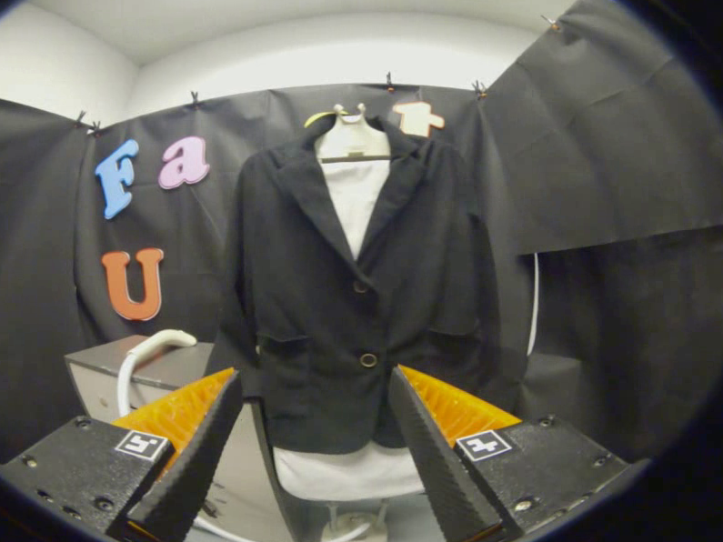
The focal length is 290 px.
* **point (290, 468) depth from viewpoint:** 39.6 centimeters
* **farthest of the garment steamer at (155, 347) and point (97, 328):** Point (97, 328)
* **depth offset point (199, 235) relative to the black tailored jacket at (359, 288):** 42.7 centimeters
